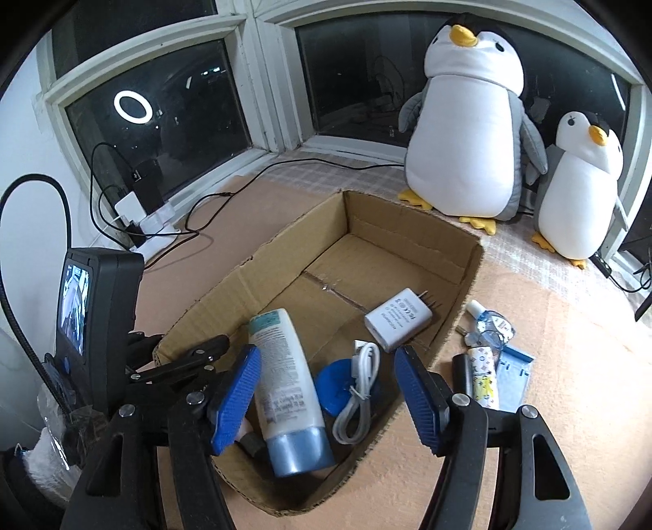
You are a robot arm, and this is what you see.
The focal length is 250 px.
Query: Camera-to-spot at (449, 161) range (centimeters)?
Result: about 25.7 cm
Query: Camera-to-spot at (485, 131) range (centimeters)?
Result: about 20.9 cm
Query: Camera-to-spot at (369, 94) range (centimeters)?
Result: about 38.7 cm
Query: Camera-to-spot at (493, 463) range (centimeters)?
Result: about 12.9 cm
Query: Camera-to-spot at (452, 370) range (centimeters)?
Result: about 18.3 cm
